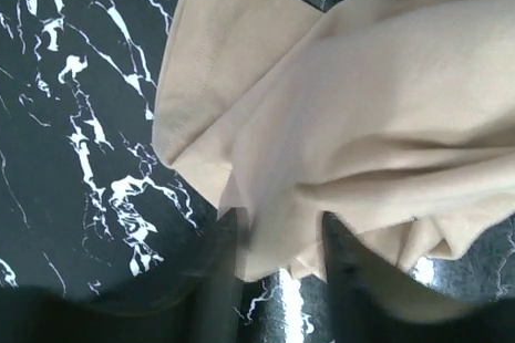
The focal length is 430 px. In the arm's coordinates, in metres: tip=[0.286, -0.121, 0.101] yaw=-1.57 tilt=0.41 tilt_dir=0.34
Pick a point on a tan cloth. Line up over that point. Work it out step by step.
Tan cloth: pixel (467, 89)
Spot straight below the gripper: (282, 214)
Error right in the image ≈ 0.058 m
Error up in the image ≈ 0.043 m
Image right, in the arm's axes = (cos(yaw), sin(yaw)) = (cos(-1.57), sin(-1.57)) = (0.001, -1.000)
Image up, in the arm's axes = (-sin(yaw), cos(yaw)) = (1.000, 0.001)
Move = error right × image right + error up × image up = 0.058 × (0.001, -1.000) + 0.043 × (1.000, 0.001) = (0.043, -0.058) m
New position = tip + move = (0.286, -0.121) + (0.043, -0.058) = (0.329, -0.179) m
Distance to move = √(0.043² + (-0.058)²) = 0.072 m
Lined up before moving (within 0.02 m)? 0.072 ≥ 0.02, so no
